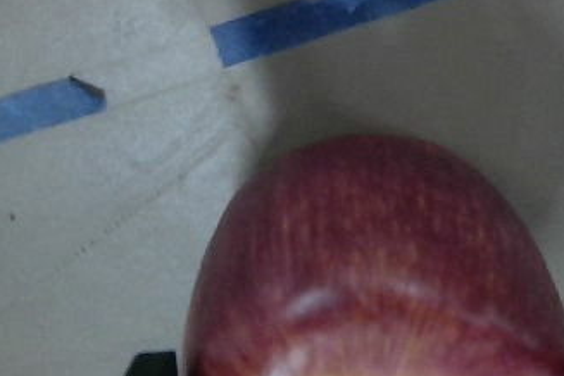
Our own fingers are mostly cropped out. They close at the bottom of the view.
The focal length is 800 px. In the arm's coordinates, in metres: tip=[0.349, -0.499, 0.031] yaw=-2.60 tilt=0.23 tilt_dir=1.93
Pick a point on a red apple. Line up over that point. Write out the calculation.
Red apple: at (380, 344)
Going straight down, the gripper lands at: (417, 364)
Offset right in the image ≈ -0.007 m
Offset up in the image ≈ 0.025 m
Image right, in the arm's axes = (cos(yaw), sin(yaw)) = (cos(-2.60), sin(-2.60)) = (-0.857, -0.516)
Image up, in the arm's axes = (-sin(yaw), cos(yaw)) = (0.516, -0.857)
Move = offset right × image right + offset up × image up = -0.007 × (-0.857, -0.516) + 0.025 × (0.516, -0.857) = (0.019, -0.018) m
Target = tip + move = (0.349, -0.499) + (0.019, -0.018) = (0.368, -0.517) m
Distance to move = √(0.019² + (-0.018)²) = 0.026 m
Lined up already (within 0.02 m)? 0.026 ≥ 0.02, so no
